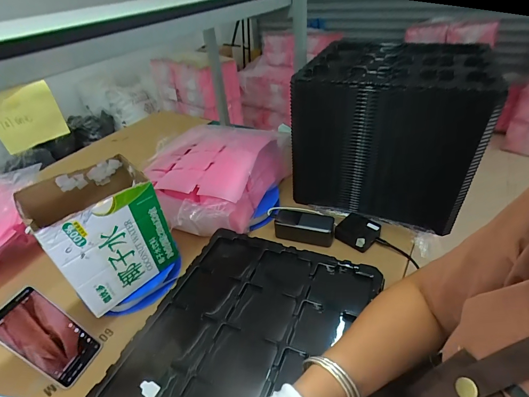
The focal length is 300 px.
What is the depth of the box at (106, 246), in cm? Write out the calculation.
Edges: (19, 190), (113, 311)
Physical size ≈ 28.9 cm
Size in the image = sqrt((113 - 19)^2 + (311 - 190)^2) = 153 px
Distance from the camera = focal length * physical size / size in the image = 300 * 28.9 / 153 = 56.7 cm
